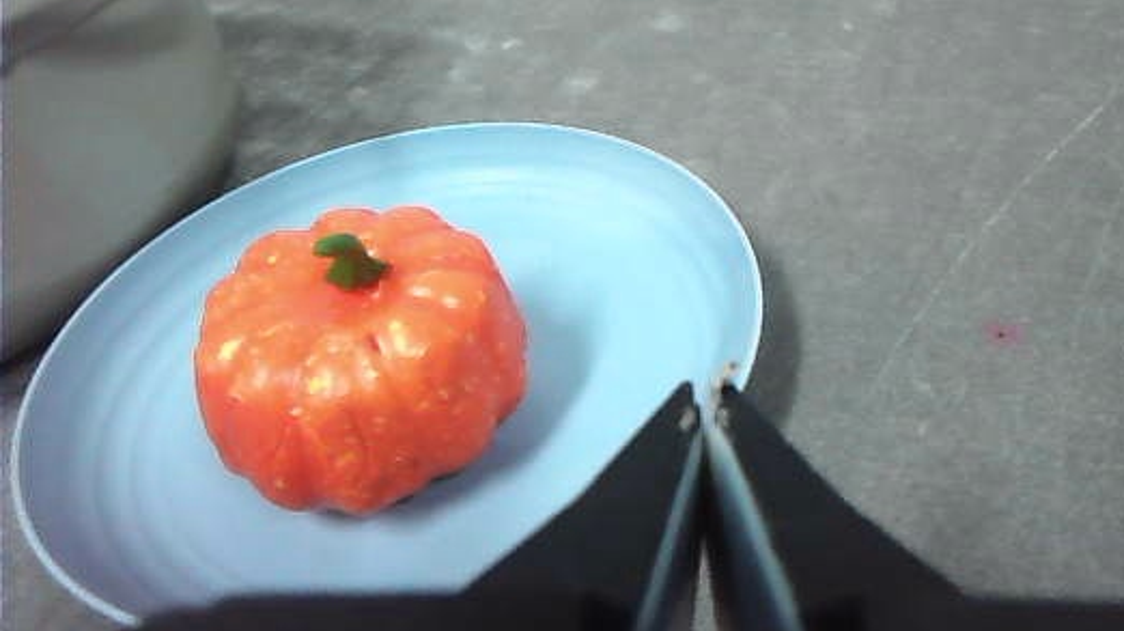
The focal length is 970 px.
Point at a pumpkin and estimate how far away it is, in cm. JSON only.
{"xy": [360, 352], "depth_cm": 22.1}
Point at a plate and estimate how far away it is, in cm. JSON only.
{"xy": [623, 246], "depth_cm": 32.1}
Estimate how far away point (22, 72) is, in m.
0.259
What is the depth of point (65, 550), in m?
0.225
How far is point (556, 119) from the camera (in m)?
0.398
